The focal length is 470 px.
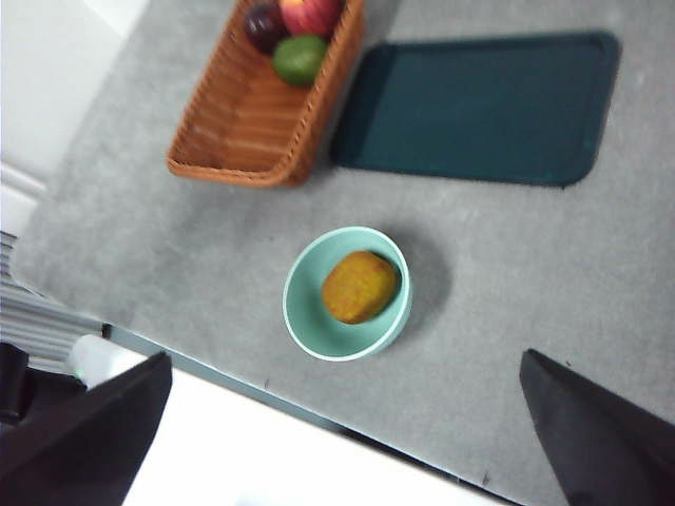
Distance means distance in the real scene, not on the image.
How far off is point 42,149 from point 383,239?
1.363 metres

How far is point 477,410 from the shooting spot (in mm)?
381

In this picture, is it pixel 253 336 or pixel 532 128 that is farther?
pixel 253 336

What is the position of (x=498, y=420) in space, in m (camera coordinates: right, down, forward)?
(0.119, 0.132, 0.372)

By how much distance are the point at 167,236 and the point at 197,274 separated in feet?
0.278

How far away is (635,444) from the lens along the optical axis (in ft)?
0.262

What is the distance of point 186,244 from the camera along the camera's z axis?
0.594 metres

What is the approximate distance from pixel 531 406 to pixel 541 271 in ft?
0.998

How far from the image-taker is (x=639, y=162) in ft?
1.288

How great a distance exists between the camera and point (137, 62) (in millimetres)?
795

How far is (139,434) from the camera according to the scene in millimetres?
107

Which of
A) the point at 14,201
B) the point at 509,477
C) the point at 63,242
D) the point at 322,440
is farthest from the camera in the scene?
the point at 14,201

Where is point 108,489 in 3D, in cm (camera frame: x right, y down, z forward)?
(-4.8, 4.8, 9.7)

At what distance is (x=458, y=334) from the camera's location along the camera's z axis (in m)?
0.409

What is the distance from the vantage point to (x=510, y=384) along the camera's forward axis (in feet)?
1.237

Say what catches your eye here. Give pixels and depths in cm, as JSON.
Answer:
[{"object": "flat dark rectangular tray", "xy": [480, 105], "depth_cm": 47.4}]

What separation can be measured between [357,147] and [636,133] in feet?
0.864

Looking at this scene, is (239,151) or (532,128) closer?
(532,128)
